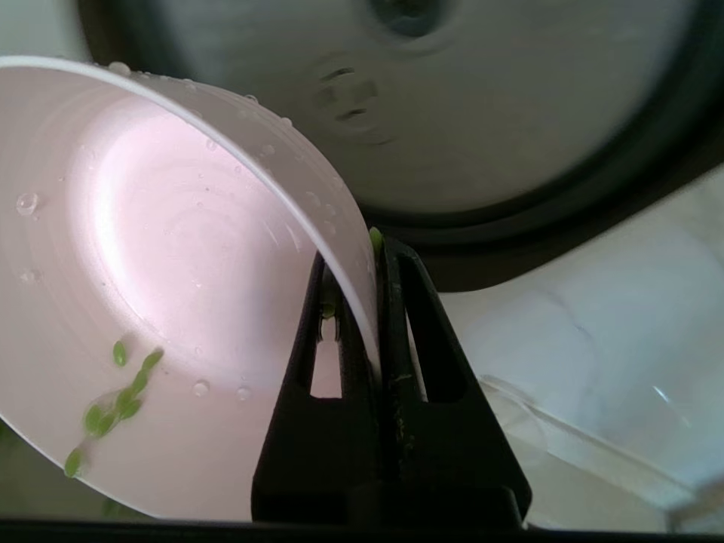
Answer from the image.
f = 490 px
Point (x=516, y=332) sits 20 in from the camera.
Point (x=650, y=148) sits 8 in from the camera.
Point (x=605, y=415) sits 21 in from the camera.
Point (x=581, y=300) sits 19 in from the camera.
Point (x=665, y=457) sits 22 in from the camera.
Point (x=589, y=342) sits 19 in from the camera.
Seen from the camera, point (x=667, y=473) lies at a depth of 22 in.
